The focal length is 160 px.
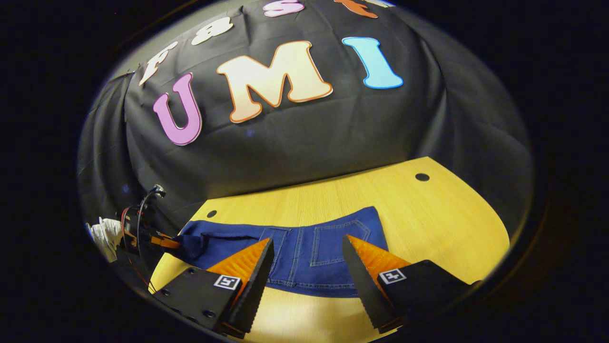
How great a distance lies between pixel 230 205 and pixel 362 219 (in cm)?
56.1

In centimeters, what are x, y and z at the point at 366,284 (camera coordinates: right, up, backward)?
(4.0, -7.9, -6.8)

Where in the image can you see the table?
[442, 214]

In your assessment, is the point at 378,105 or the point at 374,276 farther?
the point at 378,105

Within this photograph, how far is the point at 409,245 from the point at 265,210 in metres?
0.476

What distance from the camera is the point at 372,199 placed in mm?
440

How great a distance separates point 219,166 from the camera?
0.574 metres

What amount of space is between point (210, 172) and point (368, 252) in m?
0.681

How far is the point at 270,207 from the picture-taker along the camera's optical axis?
0.543m

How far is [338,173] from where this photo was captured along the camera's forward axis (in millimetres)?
620

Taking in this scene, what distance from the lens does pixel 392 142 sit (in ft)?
1.800

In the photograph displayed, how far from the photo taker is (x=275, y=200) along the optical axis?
1.909ft

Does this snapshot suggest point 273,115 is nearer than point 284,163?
Yes

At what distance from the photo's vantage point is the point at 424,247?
0.720 ft

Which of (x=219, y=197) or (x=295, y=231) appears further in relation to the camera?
(x=219, y=197)

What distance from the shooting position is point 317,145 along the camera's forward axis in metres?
0.550

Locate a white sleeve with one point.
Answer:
(102, 230)

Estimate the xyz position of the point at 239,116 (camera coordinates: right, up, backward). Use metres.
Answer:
(-0.234, 0.239, -0.470)

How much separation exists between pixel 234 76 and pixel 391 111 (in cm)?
61.2
